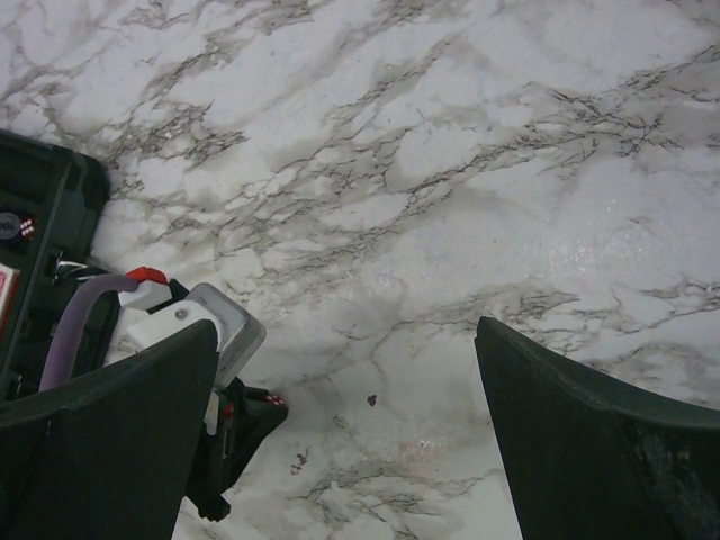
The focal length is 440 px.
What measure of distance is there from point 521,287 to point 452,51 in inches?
7.73

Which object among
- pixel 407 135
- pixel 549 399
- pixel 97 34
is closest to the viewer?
pixel 549 399

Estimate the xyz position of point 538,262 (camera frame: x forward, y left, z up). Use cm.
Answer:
(32.0, -12.7, 0.8)

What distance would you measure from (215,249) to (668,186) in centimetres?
36.3

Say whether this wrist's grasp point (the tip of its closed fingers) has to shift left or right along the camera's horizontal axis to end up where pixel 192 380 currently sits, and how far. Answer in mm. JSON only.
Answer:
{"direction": "left", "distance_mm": 43}

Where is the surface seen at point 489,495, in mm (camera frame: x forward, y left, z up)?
(316, -92, -161)

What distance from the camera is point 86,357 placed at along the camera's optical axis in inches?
16.37

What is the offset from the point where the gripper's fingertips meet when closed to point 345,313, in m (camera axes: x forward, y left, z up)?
(0.212, 0.009, -0.013)

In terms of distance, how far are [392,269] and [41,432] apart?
29.5cm

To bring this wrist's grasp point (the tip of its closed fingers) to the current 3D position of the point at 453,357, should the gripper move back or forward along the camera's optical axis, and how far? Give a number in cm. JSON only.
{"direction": "forward", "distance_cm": 18.3}

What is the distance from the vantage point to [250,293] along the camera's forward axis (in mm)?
390

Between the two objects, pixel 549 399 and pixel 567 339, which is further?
pixel 567 339

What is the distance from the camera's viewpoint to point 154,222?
42.9cm

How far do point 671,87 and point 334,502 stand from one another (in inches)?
15.57

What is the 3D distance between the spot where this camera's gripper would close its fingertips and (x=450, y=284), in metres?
0.20

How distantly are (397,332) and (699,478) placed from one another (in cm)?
29.5

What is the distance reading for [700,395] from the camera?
0.927 feet

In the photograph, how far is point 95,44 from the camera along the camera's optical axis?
47.4cm

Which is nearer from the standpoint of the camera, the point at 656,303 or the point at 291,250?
the point at 656,303

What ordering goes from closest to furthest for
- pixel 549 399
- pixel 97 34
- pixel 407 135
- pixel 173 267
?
1. pixel 549 399
2. pixel 407 135
3. pixel 173 267
4. pixel 97 34

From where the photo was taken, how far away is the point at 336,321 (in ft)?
1.19

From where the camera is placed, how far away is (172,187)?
425 millimetres

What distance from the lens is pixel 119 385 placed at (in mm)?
90

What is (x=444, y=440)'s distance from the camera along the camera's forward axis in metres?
0.33

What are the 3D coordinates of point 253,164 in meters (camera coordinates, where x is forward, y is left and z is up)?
(0.400, 0.100, 0.098)

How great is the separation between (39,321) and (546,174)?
46.2 centimetres

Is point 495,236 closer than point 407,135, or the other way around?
point 495,236
